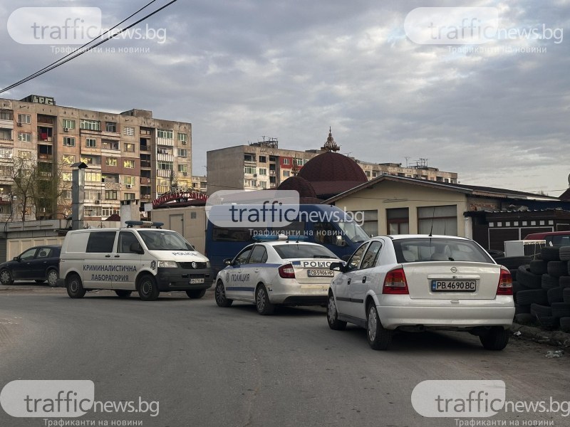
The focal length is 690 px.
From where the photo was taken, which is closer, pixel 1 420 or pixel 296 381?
pixel 1 420

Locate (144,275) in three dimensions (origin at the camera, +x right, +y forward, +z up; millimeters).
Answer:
(-3881, 19203, -1728)

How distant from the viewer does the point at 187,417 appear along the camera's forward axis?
5.85 metres

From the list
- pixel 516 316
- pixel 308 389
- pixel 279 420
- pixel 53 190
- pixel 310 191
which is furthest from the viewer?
pixel 53 190

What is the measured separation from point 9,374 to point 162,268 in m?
10.7

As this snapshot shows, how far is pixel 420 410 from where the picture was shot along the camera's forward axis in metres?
6.09

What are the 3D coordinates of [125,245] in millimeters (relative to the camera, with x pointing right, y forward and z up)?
(-4504, 19594, -897)

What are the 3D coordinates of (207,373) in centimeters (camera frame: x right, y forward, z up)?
(-87, 782, -181)

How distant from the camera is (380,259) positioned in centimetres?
979

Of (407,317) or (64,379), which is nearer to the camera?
(64,379)

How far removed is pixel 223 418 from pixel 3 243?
47.1 meters

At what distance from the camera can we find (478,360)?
874cm

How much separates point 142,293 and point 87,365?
11.0m

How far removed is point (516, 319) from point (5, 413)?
8.53m

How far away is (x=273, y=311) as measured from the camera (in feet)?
47.6

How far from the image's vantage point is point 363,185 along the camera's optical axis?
37719mm

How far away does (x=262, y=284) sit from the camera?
14742mm

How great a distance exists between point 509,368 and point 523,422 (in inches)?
101

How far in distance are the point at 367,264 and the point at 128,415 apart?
5165 millimetres

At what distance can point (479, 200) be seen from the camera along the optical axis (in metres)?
34.2

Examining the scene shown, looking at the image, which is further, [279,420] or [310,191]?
[310,191]

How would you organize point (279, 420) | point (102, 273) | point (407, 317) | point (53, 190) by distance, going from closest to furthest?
1. point (279, 420)
2. point (407, 317)
3. point (102, 273)
4. point (53, 190)

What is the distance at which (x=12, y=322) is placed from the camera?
13.9 metres
